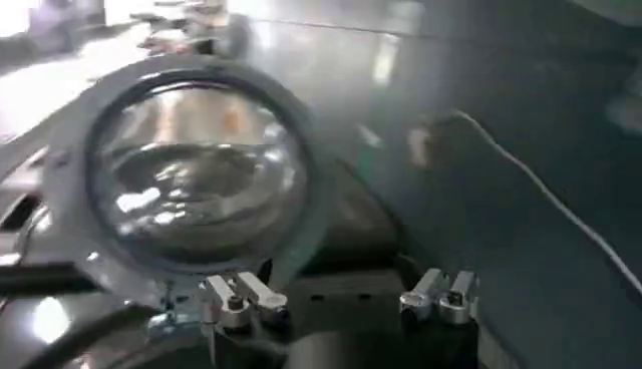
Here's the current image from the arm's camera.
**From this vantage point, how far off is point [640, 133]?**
about 15.0 in

